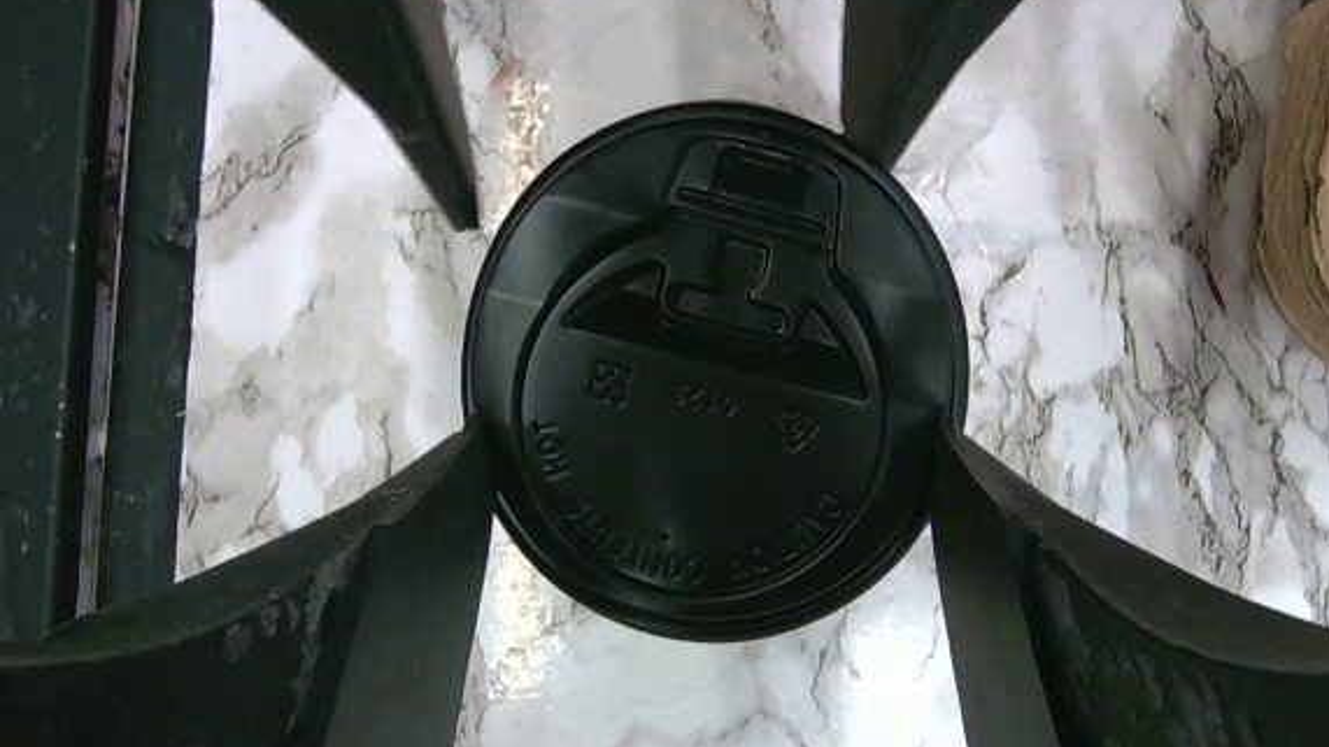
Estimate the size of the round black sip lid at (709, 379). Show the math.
Real span ≈ 8.2 cm
Edges: (625, 621), (800, 120)
Apparent span = √((800 − 625)² + (621 − 120)²) = 531 px
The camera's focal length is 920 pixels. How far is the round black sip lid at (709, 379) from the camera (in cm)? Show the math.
Distance = focal length × real span / apparent span = 920 × 8.2 / 531 = 14.2 cm
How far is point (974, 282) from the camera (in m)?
0.27
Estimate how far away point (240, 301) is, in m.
0.27
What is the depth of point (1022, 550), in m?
0.10
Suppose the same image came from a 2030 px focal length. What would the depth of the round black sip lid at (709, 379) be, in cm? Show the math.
Distance = focal length × real span / apparent span = 2030 × 8.2 / 531 = 31.3 cm
